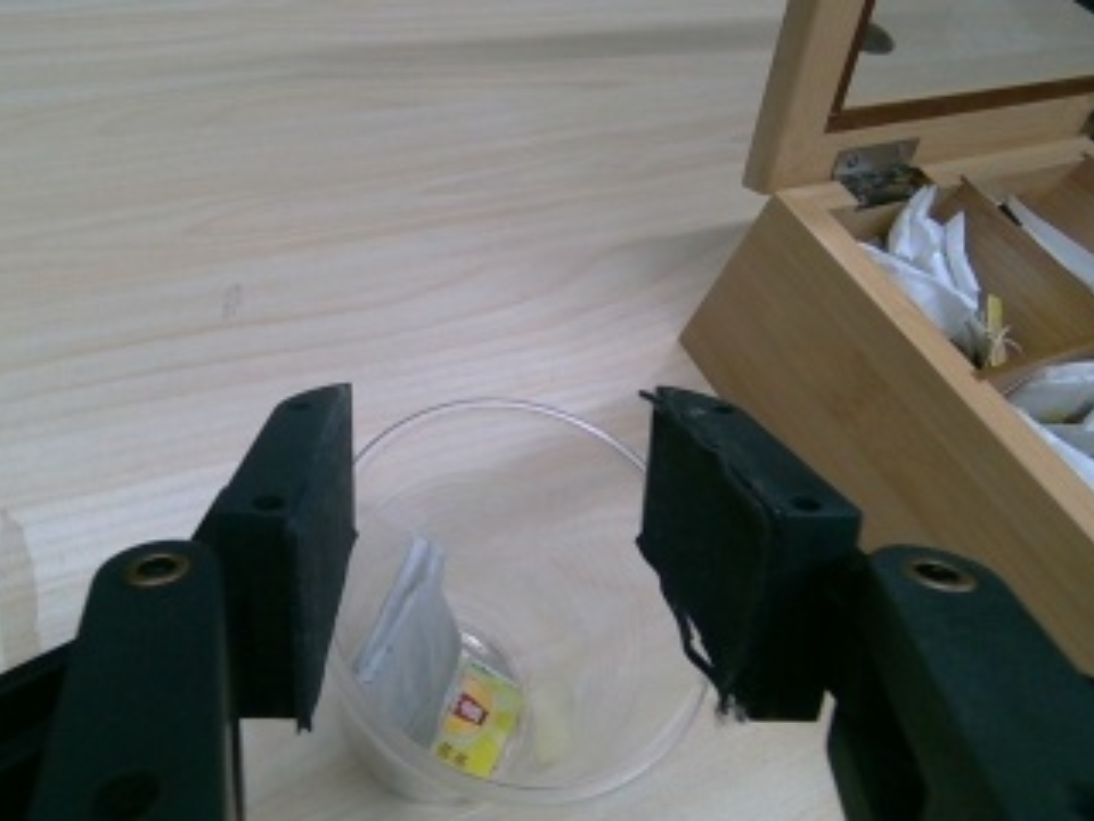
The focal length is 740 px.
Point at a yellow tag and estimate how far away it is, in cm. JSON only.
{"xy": [483, 709], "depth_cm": 19.9}
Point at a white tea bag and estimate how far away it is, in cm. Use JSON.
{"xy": [408, 658], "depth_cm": 17.5}
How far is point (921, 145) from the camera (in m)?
0.26
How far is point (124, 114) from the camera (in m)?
0.32
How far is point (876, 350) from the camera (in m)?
0.22
